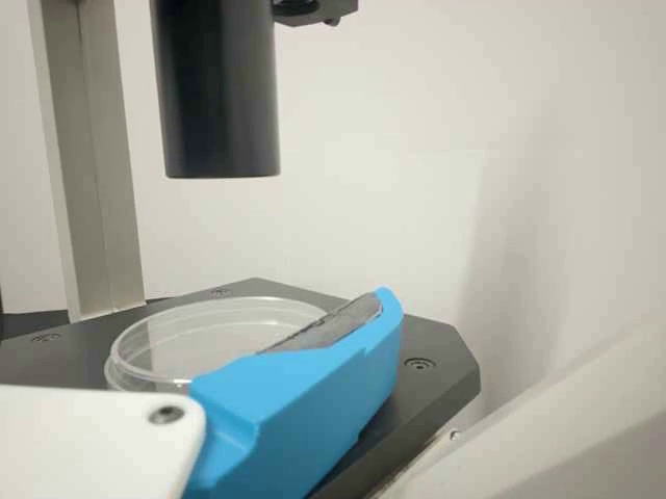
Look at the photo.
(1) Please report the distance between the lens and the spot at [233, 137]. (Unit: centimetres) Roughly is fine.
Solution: 16 centimetres
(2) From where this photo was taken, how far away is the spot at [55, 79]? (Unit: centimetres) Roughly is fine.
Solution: 24 centimetres
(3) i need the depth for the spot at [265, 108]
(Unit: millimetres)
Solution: 168 millimetres
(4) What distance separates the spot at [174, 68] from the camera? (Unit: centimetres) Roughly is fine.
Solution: 16 centimetres
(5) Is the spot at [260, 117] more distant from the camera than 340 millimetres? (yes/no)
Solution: no
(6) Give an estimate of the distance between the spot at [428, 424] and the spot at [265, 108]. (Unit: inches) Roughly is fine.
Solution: 5 inches
